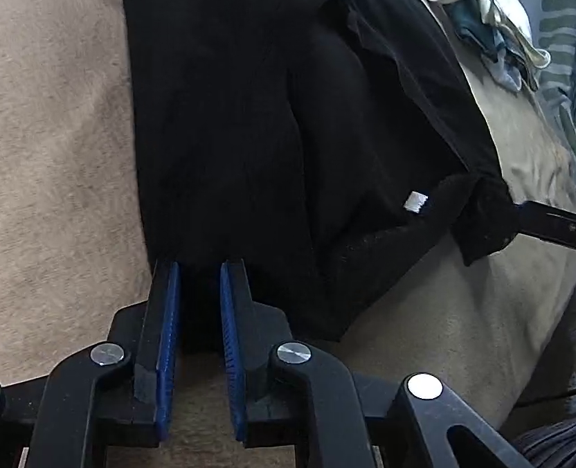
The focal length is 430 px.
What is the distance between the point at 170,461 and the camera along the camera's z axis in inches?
4.14

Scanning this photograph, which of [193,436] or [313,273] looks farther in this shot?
[313,273]

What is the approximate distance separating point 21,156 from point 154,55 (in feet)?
0.20

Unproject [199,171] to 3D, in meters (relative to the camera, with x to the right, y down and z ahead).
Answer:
(-0.028, -0.019, 0.129)

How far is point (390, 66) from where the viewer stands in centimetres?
19.8

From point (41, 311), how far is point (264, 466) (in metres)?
0.08

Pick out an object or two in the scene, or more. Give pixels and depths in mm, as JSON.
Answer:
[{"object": "black garment", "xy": [277, 97], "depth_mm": 147}]

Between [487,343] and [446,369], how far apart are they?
0.177 ft

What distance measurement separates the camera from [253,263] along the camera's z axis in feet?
0.43

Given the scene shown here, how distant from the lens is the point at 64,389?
64 mm

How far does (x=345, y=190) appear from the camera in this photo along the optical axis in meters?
0.16

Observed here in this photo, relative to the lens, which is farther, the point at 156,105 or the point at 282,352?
the point at 156,105

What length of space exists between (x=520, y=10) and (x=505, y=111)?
0.785 ft

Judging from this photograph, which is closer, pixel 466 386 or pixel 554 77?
pixel 466 386

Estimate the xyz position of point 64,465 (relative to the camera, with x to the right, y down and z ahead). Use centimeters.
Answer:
(-3.0, 3.6, 5.0)

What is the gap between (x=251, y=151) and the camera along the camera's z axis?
0.14m

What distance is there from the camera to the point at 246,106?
142 mm

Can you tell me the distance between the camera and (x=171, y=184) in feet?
0.41
